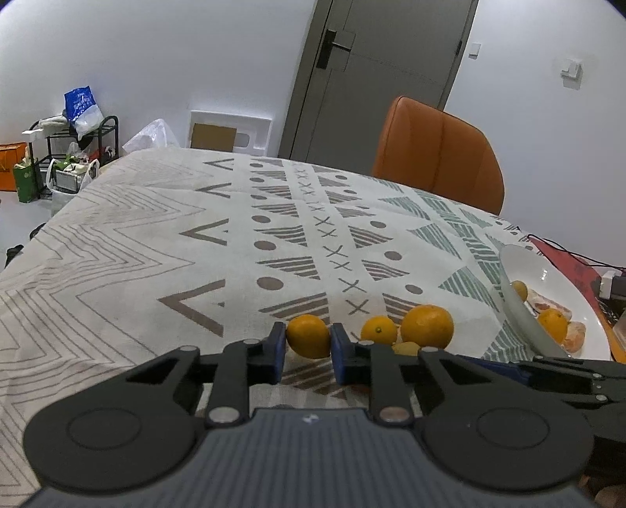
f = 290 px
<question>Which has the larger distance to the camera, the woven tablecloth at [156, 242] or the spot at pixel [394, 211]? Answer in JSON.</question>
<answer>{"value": "spot at pixel [394, 211]"}</answer>
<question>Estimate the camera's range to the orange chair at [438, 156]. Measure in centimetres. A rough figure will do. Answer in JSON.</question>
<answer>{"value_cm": 71}</answer>
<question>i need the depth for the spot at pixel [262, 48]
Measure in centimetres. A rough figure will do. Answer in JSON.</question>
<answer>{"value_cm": 119}</answer>
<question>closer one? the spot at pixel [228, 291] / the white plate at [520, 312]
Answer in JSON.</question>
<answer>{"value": "spot at pixel [228, 291]"}</answer>
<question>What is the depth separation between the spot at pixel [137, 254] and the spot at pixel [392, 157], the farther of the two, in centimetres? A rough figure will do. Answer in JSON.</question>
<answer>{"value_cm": 41}</answer>
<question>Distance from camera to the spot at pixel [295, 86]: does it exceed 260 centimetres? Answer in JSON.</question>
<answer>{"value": false}</answer>
